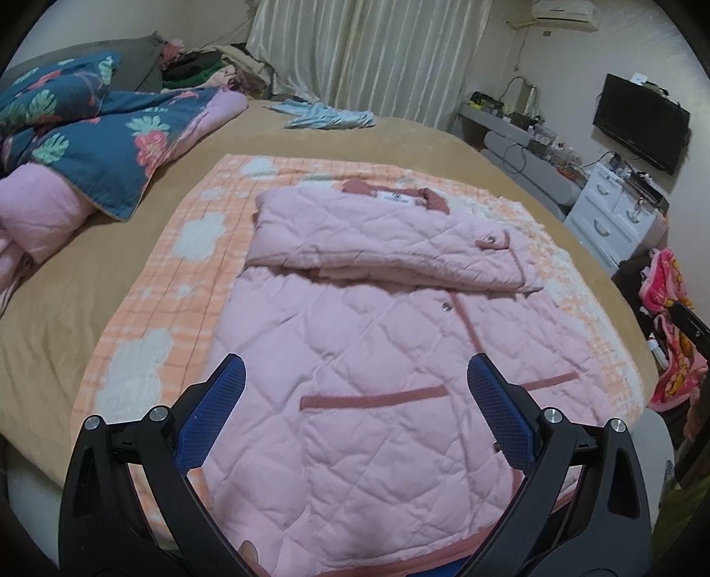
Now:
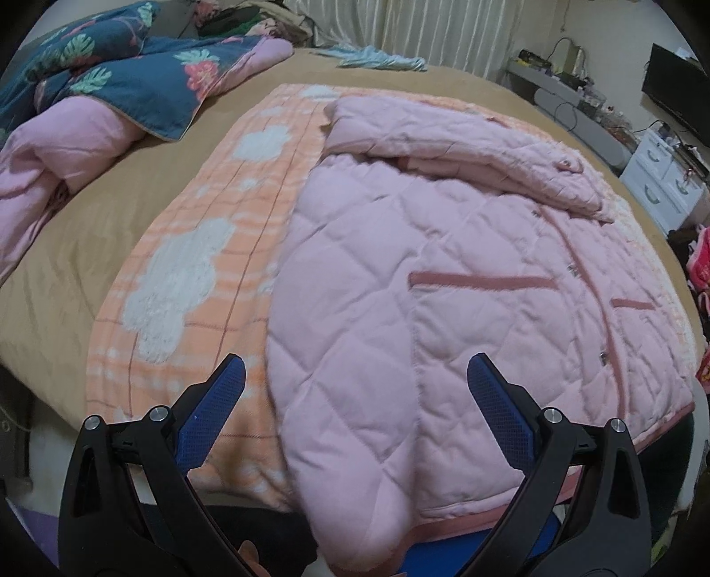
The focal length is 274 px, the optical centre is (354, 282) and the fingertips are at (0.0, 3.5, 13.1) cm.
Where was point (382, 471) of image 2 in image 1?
[285, 536]
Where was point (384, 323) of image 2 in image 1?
[278, 441]
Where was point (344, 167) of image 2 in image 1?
[261, 282]
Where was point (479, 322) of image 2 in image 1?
[355, 437]
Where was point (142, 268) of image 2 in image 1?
[104, 369]
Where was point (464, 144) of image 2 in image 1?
[372, 251]
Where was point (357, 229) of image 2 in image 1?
[261, 360]
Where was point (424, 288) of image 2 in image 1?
[312, 410]
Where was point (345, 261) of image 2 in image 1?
[249, 392]
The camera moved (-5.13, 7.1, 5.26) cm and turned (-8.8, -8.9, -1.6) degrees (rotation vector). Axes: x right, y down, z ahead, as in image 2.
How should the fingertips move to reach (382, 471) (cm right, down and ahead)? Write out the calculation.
Match in image 1: (285, 536)
Lens distortion: too large to triangulate
Depth ~ 12.2 cm
Right of the camera ~ 1.5 cm
Down from the camera ~ 10.2 cm
From the fingertips = (right, down, depth) - fingertips = (1.5, 10.2, 12.2) - (0.0, 3.5, 13.1) = (1.5, 6.7, -0.9) cm
Would closing now pinch that exact spot? no
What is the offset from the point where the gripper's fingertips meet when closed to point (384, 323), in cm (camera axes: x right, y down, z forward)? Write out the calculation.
Match in image 1: (278, 441)
Lens distortion: too large to triangulate
Depth ~ 15.7 cm
Right of the camera = (x - centre x) * depth / focal length = (384 - 354) * 15.7 / 274 = 1.7 cm
Down from the camera = (y - centre y) * depth / focal length = (323 - 282) * 15.7 / 274 = 2.3 cm
From the fingertips = (right, down, depth) - fingertips = (1.7, 2.3, 15.7) - (0.0, 3.5, 13.1) = (1.7, -1.2, 2.6) cm
Would closing now pinch that exact spot? no
